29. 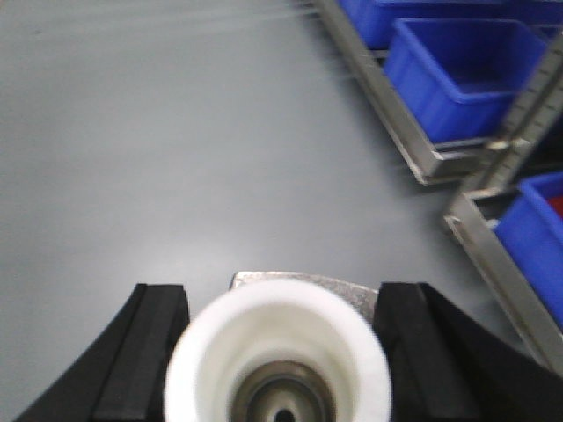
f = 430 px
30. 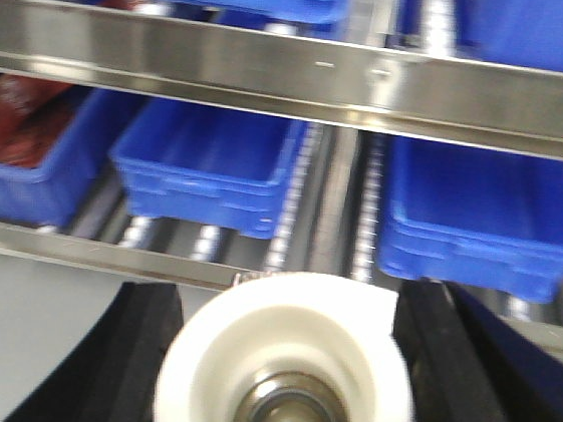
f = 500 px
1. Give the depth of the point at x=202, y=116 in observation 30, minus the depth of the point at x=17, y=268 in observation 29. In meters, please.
-0.22
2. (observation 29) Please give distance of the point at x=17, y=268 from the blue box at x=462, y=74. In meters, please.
1.77
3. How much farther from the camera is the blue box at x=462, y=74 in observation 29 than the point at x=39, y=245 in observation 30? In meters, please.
0.73
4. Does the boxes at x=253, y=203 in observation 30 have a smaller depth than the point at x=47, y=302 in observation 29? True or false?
True
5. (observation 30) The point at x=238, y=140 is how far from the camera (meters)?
1.10
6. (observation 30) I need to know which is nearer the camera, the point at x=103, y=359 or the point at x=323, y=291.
point at x=103, y=359
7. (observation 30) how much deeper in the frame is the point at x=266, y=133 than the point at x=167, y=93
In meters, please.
0.55
